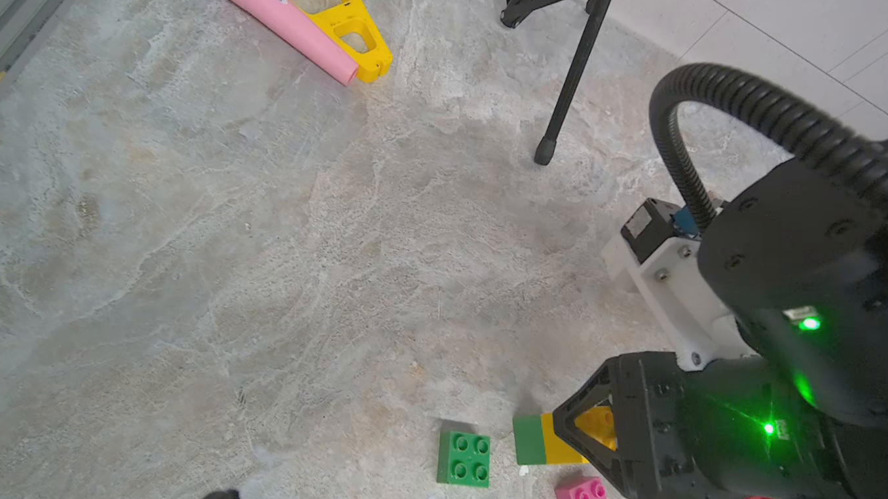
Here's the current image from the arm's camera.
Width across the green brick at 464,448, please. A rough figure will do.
About 4 cm
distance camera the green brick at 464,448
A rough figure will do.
About 30 cm
